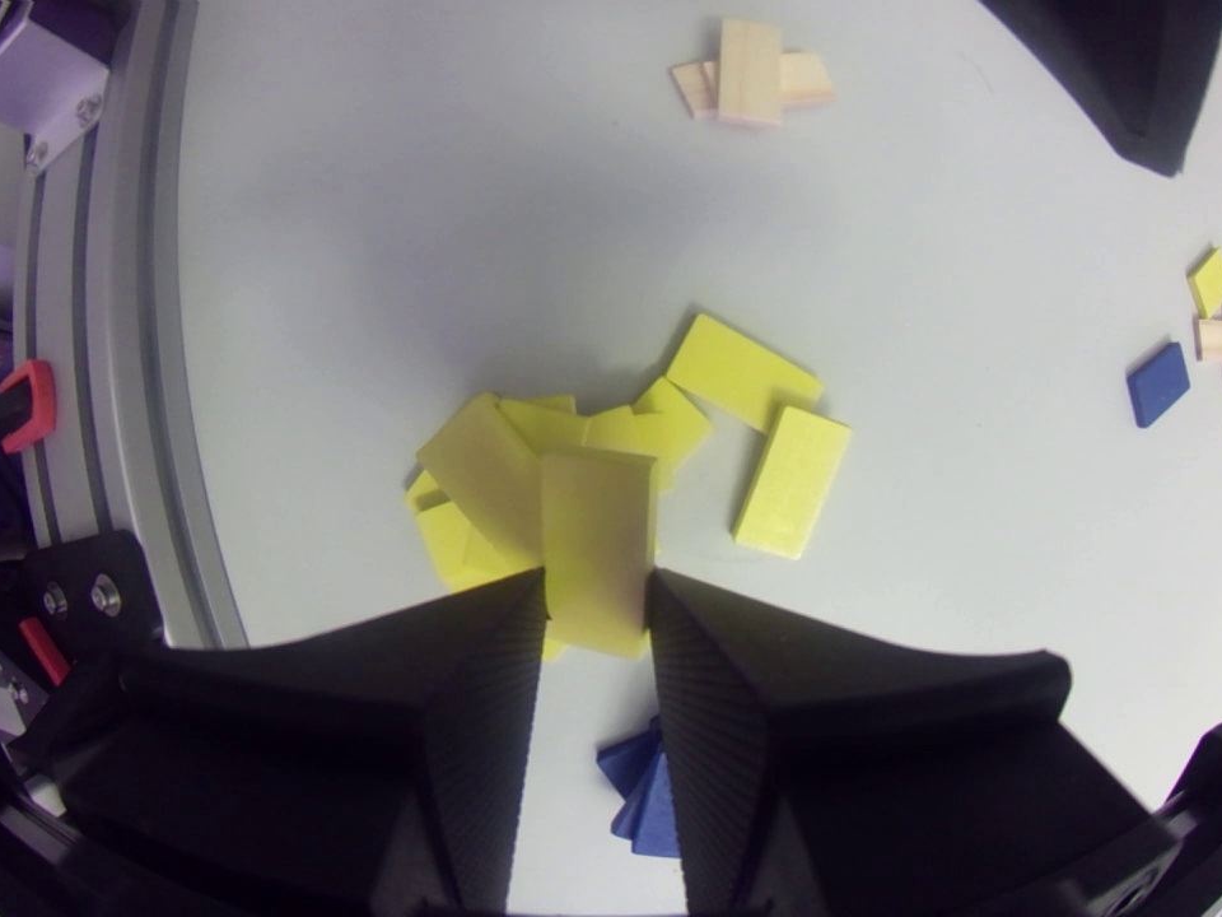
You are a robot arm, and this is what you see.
### Let's figure out how wide the yellow brick is. In metres, please. Answer in JSON.
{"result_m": 0.024}

### How far from the camera would you say the yellow brick is? In metres, please. Answer in JSON.
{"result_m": 0.123}

